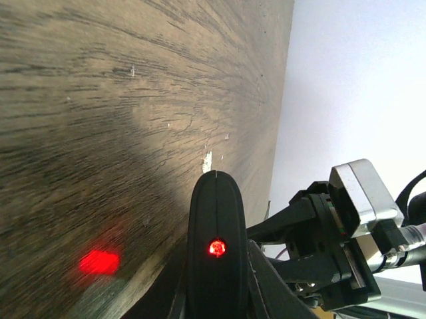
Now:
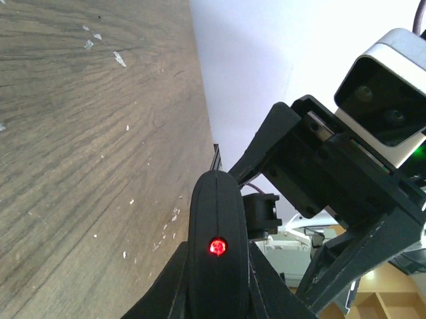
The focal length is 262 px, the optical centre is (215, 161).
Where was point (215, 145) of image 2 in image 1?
[269, 202]
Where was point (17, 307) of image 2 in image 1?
hidden
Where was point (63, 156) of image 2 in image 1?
[233, 170]
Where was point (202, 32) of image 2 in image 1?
[287, 100]
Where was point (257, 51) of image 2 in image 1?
[331, 128]
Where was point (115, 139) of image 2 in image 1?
[247, 168]
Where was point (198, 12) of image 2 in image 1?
[288, 84]
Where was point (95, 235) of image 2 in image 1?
hidden
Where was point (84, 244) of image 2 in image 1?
hidden
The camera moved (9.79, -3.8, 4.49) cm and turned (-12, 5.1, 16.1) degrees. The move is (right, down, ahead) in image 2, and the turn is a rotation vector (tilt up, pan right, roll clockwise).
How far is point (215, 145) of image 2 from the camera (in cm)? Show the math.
Match in image 1: (269, 202)
Lens distortion: small
Without the rotation = (269, 202) rotated by (12, -5.1, -16.1) degrees = (246, 134)
Disparity in x = 246 - 215 = 31 px
Pixels from centre = 246 - 215 = 31 px
Depth = (focal length * move right - pixels from centre * move ahead) / disparity = (262 * 9.79 - 31 * 4.49) / 31 = (2564.98 - 139.19) / 31 = 2425.79 / 31 = 78.3 cm
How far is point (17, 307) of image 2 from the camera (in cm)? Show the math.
Match in image 1: hidden, so can't triangulate
Depth: about 14.0 cm
